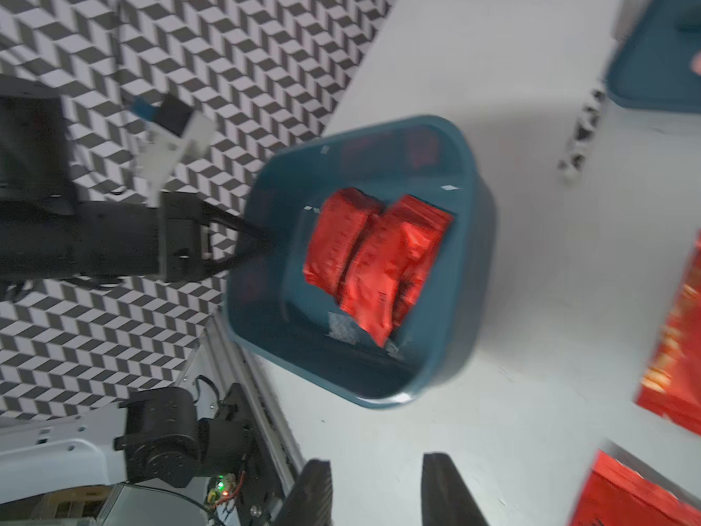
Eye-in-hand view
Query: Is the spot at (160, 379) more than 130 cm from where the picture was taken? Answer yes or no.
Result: No
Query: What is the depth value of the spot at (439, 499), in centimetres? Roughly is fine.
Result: About 8 cm.
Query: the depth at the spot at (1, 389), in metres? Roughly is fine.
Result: The camera is 0.54 m from the spot at (1, 389).
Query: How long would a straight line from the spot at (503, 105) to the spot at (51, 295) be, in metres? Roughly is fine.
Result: I'd say 0.67 m.
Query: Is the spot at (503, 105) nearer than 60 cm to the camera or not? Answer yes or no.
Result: Yes
